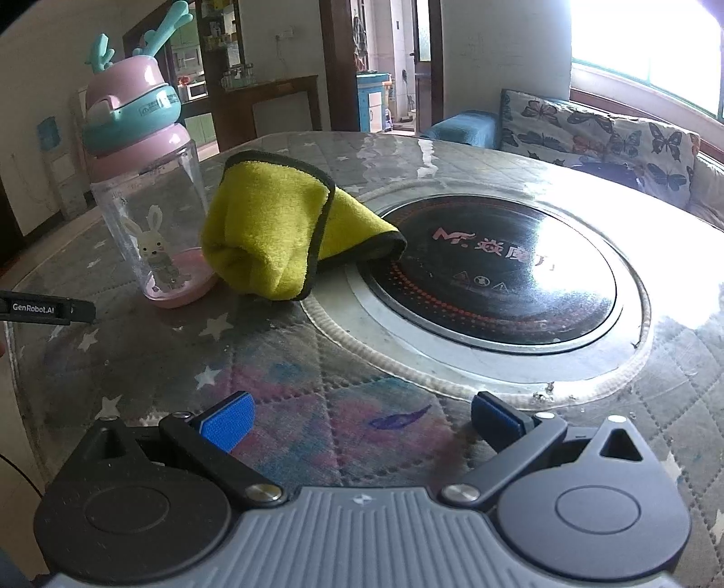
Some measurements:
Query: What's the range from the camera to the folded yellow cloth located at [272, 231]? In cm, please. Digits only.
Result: 19.2
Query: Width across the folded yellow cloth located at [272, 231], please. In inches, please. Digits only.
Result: 3.6
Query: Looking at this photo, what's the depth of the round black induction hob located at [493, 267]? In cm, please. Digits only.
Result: 27.1
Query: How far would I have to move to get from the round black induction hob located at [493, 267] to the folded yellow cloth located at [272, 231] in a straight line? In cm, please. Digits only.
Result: 18.4
